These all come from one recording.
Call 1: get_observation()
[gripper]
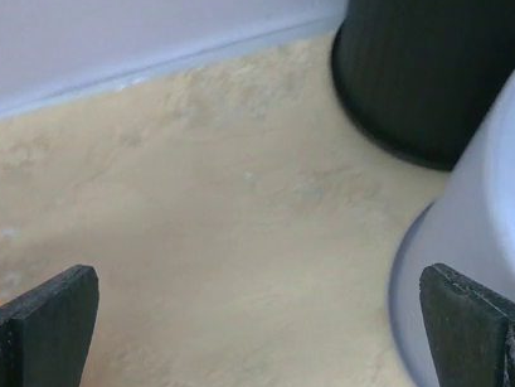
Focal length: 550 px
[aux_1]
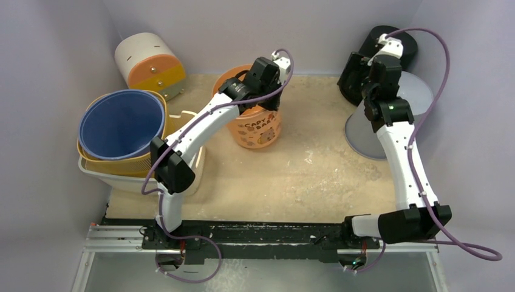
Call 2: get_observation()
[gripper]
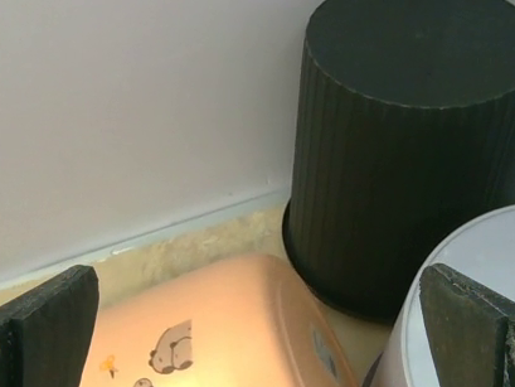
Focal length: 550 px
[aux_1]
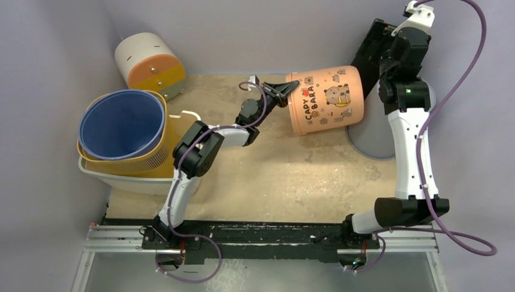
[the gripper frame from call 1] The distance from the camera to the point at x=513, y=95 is 9.3 in.
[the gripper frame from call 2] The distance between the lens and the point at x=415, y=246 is 19.3 in.
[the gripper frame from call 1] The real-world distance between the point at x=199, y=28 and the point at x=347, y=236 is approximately 10.7 in.
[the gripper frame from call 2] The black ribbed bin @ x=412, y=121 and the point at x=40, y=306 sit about 13.0 in from each other.
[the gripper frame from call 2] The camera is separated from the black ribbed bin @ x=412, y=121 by 15.5 in.
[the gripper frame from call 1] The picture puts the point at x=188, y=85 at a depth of 23.4 in.
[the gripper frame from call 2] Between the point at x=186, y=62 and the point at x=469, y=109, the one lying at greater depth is the point at x=186, y=62.
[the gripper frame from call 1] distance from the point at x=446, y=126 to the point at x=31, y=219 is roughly 16.4 in
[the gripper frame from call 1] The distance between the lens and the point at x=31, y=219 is 22.2 in.
